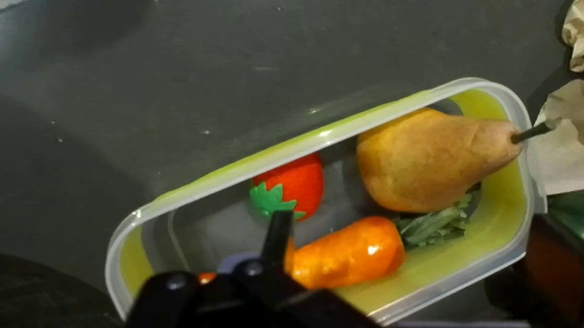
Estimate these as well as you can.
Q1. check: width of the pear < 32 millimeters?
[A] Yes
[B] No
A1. [B] No

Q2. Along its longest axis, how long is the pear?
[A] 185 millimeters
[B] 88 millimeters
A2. [B] 88 millimeters

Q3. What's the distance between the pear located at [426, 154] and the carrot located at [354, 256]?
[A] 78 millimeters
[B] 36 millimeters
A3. [A] 78 millimeters

